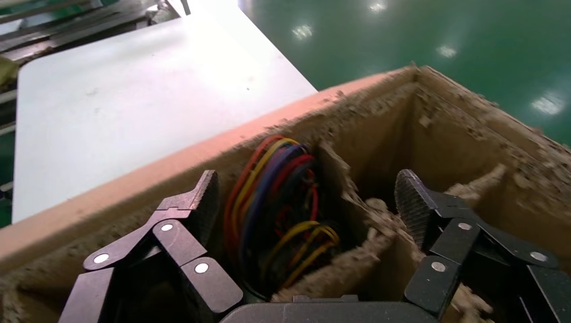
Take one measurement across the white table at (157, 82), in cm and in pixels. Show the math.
Physical span ≈ 58.4 cm
Opposite edges: (15, 145), (265, 36)
Span in pixels = √((265 - 15)² + (145 - 36)²) = 273 px
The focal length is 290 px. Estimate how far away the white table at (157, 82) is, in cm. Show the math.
Distance from the camera = focal length · physical span / span in pixels = 290 · 58.4 / 273 = 62.0 cm
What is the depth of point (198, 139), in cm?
55.4
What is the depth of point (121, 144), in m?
0.557
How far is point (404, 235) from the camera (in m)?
0.161
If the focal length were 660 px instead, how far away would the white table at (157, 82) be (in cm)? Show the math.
Distance from the camera = focal length · physical span / span in pixels = 660 · 58.4 / 273 = 141.2 cm
